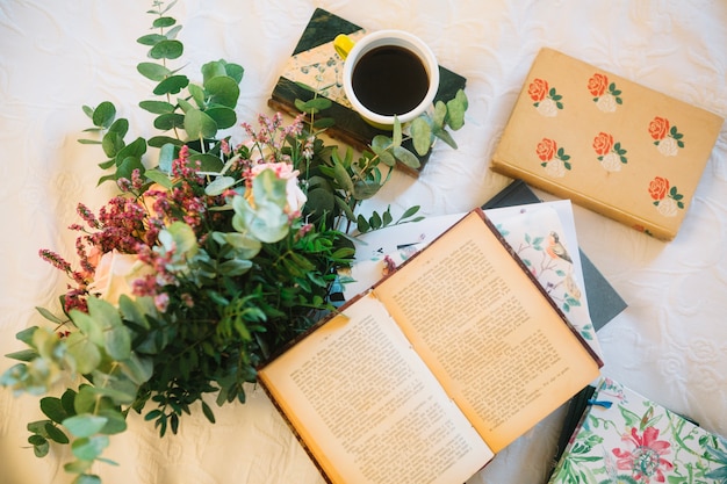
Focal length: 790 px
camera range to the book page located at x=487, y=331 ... 25.4 inches
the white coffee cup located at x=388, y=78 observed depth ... 26.8 inches
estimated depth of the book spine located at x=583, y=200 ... 28.1 inches
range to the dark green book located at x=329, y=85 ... 28.5 inches
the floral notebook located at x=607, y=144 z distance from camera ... 28.2 inches
